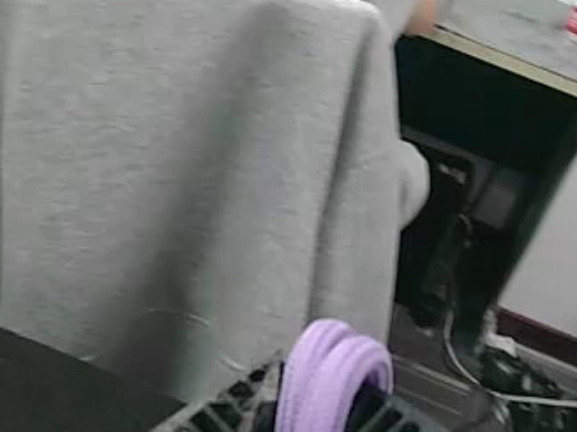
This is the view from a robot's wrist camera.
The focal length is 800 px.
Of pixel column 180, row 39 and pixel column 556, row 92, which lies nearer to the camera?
pixel column 180, row 39
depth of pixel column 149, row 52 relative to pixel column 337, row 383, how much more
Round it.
0.53 m
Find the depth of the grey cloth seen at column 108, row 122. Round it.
0.68 m
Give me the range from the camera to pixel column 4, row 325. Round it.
0.78 m
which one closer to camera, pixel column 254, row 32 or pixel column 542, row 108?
pixel column 254, row 32
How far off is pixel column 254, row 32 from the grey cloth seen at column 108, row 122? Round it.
0.15 m
